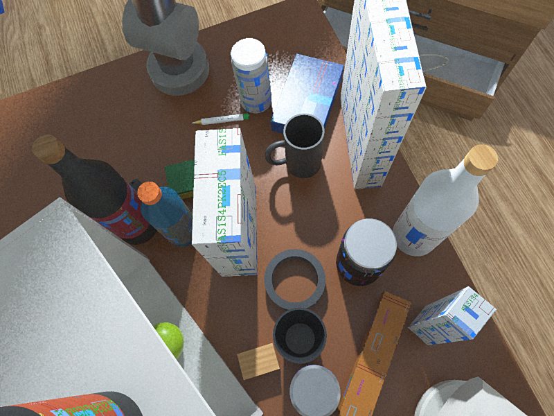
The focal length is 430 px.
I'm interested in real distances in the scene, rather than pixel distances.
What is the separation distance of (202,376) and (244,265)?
0.19m

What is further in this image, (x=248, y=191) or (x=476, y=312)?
(x=248, y=191)

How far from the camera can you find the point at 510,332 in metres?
1.50

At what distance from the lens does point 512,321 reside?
4.954 ft

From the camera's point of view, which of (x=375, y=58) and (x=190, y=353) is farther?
(x=190, y=353)

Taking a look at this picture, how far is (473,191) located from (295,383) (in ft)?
1.08

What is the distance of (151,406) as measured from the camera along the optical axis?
0.41m

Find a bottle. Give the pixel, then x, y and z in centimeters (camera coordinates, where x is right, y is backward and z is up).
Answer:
(96,191), at (-24.1, -57.9, 2.3)

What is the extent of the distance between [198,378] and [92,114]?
21.64 inches

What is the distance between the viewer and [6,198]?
0.81 metres

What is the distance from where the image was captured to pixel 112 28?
2.04 m

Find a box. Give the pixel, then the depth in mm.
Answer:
[307, 91], 813 mm

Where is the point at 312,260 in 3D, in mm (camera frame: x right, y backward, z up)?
(59, -718, -87)

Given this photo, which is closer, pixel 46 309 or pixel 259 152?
pixel 46 309

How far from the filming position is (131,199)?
0.66 meters

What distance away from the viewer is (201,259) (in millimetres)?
754

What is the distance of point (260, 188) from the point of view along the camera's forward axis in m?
0.79

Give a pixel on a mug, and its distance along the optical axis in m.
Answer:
(300, 136), 0.776 m

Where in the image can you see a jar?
(365, 252)

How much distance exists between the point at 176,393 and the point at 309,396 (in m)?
0.21

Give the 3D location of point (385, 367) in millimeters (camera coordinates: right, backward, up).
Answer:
(161, -644, -237)
